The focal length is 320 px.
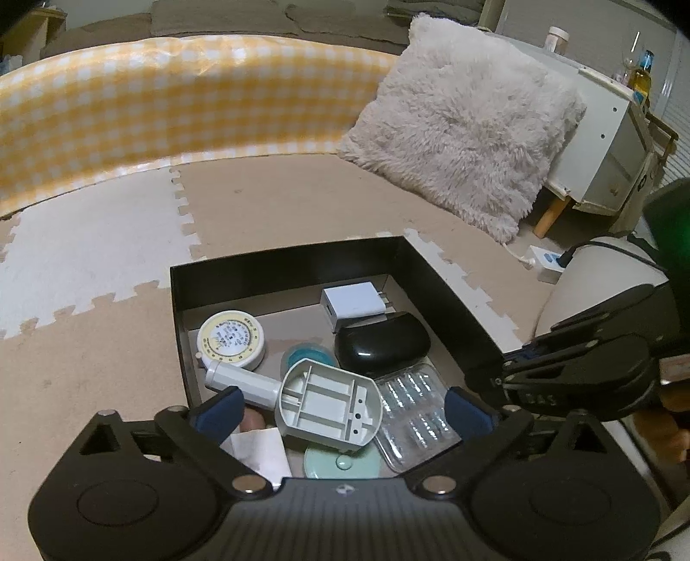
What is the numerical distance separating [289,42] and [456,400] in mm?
558

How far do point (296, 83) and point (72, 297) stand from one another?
459mm

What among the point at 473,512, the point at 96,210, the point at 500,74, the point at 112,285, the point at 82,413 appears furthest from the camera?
the point at 500,74

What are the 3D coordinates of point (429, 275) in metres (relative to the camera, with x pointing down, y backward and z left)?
(-0.034, -0.263, -0.072)

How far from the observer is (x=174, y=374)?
0.221 metres

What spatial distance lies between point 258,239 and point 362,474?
27.2 cm

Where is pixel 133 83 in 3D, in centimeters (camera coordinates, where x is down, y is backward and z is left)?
(-32.4, -28.7, 29.4)

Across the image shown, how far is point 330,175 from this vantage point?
0.511m

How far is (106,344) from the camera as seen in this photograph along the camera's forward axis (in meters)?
0.219

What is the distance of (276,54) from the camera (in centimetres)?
37.2

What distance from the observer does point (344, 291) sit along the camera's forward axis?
11.14 inches

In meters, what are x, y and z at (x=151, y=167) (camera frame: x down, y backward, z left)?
(-0.247, -0.427, 0.323)

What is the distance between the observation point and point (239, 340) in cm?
23.0

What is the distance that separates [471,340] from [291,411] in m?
0.142

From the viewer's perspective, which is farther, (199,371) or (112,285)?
(112,285)

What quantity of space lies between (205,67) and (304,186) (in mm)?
252

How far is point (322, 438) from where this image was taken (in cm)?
18.0

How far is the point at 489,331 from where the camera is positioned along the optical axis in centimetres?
33.2

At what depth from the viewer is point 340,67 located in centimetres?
43.9

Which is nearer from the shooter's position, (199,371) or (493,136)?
(199,371)

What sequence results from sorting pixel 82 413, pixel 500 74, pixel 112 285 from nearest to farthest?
1. pixel 82 413
2. pixel 112 285
3. pixel 500 74

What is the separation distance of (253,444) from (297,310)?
136mm

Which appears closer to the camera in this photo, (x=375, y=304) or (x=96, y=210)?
(x=375, y=304)
